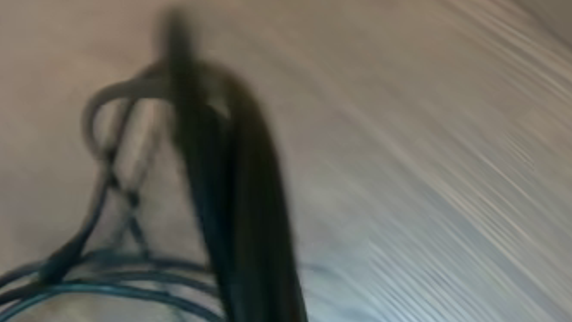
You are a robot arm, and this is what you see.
The camera is separated from the spot at x=354, y=303 by 0.351 metres.
The spot at x=85, y=12 and the spot at x=173, y=42 sit about 0.065 metres from each other.
The spot at x=352, y=283 and the spot at x=331, y=38 differ in depth, and the closer of them is the spot at x=352, y=283.
From where the picture was taken, the spot at x=173, y=42 is about 0.404 metres away.
The estimated distance from the spot at x=354, y=303 to the spot at x=450, y=126 is 0.144 metres.
From where the picture was taken, the spot at x=312, y=97 is about 0.396 metres away.
